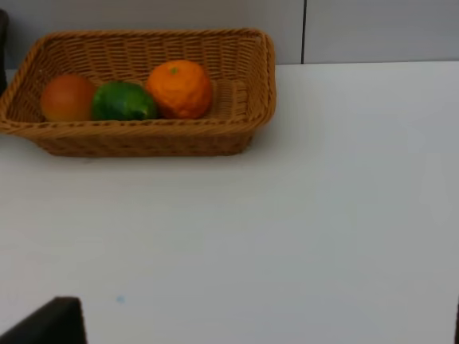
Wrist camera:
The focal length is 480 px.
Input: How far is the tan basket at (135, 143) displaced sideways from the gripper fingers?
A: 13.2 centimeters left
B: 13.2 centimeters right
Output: A: 13.2 centimeters left
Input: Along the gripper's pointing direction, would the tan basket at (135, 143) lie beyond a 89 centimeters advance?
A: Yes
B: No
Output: B: No
